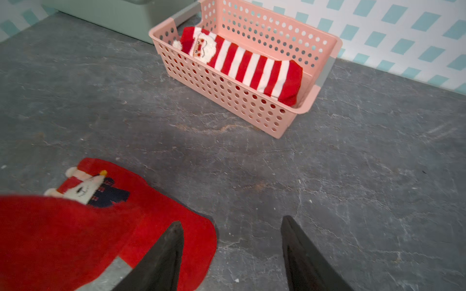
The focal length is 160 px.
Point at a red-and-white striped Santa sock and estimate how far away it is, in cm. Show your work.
Pixel: (247, 65)
Edges: (183, 31), (299, 87)
Size in pixels = sqrt((299 - 183)^2 + (87 - 31)^2) = 129 px
Actual size ≈ 25.0 cm
Distance = focal length * actual size / size in pixels = 160 * 25.0 / 129 = 31.0 cm
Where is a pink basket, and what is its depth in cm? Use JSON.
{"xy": [227, 100], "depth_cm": 29.4}
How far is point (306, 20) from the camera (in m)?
0.43
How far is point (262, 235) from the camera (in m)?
0.22
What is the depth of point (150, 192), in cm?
23.9
